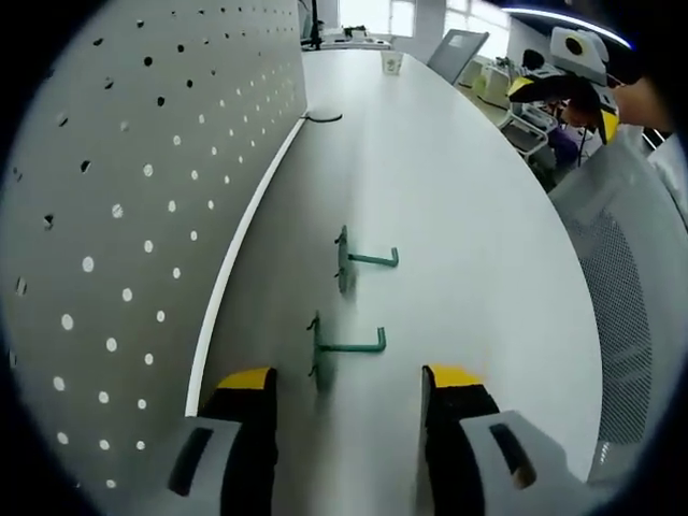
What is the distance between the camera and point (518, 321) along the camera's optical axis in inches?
5.19

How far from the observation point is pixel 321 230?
17.6 cm

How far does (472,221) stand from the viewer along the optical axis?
182 mm

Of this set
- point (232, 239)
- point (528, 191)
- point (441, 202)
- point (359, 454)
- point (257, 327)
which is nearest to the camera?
point (359, 454)

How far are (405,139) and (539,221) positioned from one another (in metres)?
0.195

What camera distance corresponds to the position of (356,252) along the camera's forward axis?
0.542 ft

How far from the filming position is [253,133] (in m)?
0.162

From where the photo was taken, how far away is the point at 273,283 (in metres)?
0.152

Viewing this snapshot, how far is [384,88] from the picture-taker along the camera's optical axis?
39.7 cm

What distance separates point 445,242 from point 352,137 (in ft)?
0.603

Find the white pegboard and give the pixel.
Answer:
(118, 194)

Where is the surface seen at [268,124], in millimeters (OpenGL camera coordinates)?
(-79, 138, -185)

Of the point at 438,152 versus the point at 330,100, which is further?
the point at 330,100

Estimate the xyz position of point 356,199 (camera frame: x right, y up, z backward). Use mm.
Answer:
(8, 56, -194)

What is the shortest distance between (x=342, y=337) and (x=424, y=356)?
0.052m

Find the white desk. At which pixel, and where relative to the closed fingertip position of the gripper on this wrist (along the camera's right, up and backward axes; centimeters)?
(473, 237), offset (11.0, 7.3, -4.8)

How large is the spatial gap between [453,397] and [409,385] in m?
0.047

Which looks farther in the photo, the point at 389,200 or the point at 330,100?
the point at 330,100

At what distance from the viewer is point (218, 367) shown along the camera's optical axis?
4.72 inches
